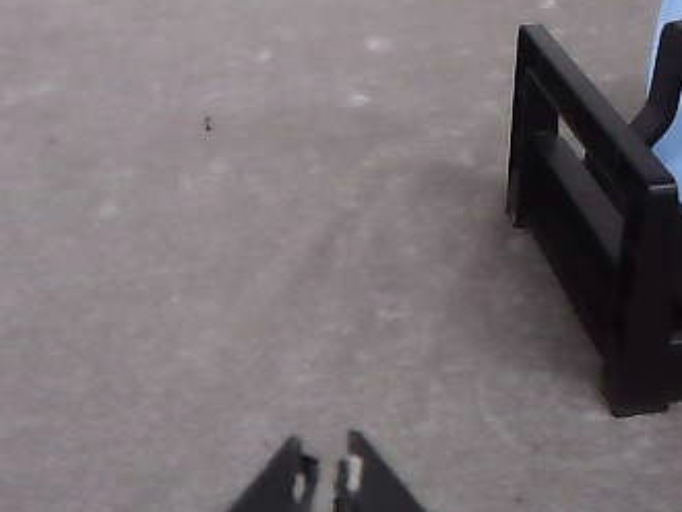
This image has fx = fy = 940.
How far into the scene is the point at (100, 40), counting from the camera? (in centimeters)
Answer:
57.0 cm
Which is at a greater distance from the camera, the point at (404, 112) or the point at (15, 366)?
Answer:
The point at (404, 112)
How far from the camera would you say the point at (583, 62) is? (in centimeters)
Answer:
49.9 cm
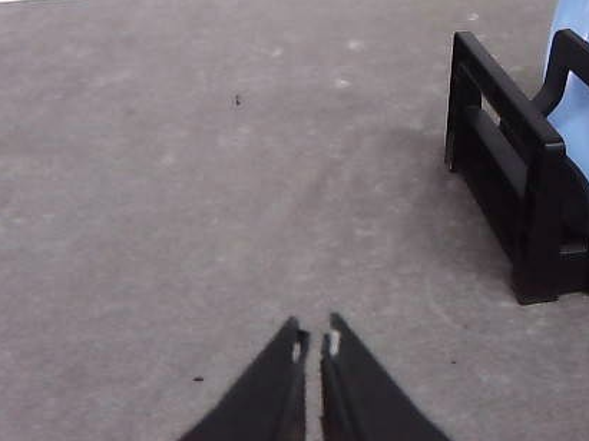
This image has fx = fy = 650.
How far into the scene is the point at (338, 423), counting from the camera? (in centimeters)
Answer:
9.3 cm
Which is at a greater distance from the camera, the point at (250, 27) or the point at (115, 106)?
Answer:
The point at (250, 27)
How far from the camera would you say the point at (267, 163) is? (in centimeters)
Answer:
39.2 cm
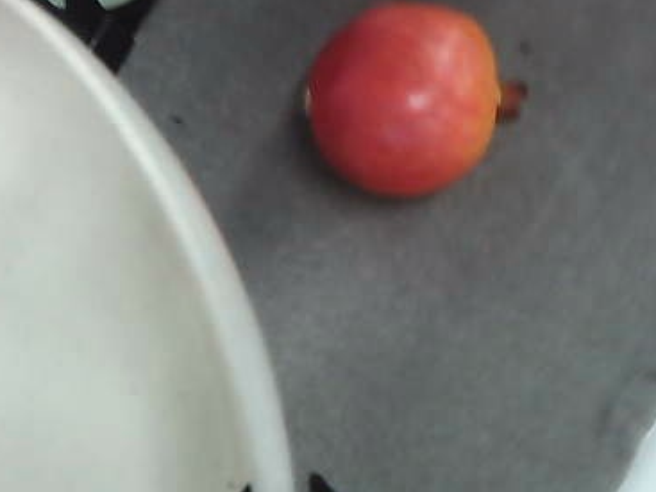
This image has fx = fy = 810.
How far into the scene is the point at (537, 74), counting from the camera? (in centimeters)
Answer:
38.9 cm
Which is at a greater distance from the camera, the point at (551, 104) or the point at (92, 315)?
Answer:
The point at (551, 104)
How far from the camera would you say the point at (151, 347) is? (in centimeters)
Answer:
13.7 cm
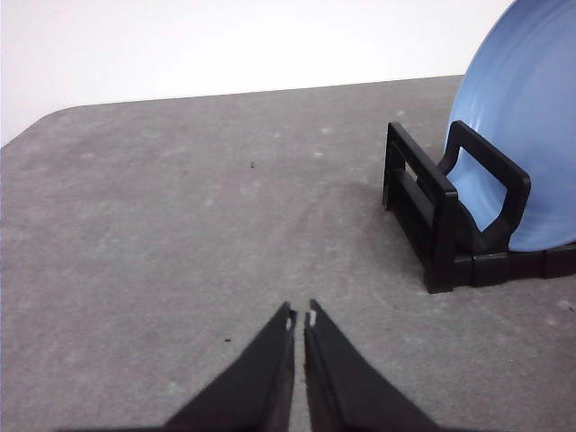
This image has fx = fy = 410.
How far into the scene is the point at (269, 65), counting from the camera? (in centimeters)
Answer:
68.4 cm
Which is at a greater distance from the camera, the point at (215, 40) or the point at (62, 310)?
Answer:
The point at (215, 40)
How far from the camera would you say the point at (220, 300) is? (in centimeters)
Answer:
29.2 cm
